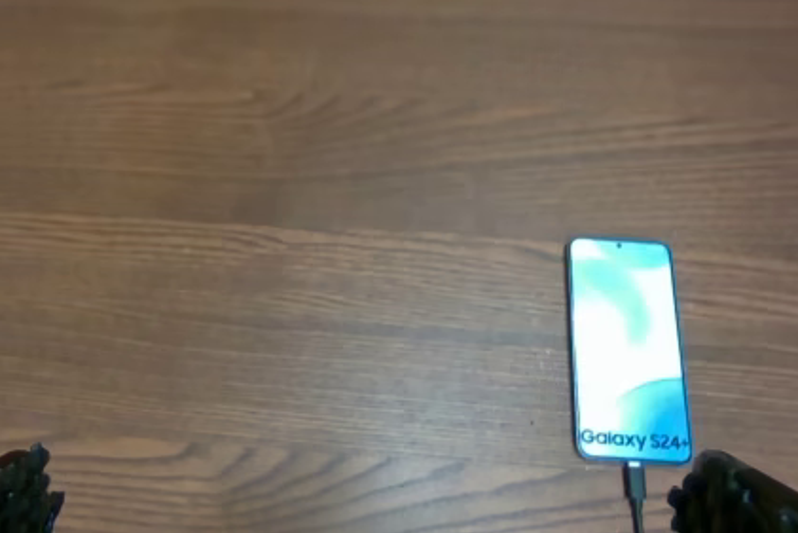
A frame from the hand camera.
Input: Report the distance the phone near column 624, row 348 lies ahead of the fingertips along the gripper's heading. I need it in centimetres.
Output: The phone near column 624, row 348: 29.3 centimetres.
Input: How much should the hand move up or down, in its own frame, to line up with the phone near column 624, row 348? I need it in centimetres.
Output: Go 16.7 centimetres down.
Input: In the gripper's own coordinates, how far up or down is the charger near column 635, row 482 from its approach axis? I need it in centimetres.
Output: Move the gripper 23.0 centimetres down.
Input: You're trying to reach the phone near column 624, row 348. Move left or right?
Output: Should be right.
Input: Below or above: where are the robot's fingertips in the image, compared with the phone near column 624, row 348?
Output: In the image, the robot's fingertips are below the phone near column 624, row 348.
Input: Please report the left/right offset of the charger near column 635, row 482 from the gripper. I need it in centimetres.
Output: 19.1 centimetres right or so.
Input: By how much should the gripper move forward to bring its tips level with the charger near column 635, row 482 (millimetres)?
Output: The charger near column 635, row 482 is 229 millimetres ahead.
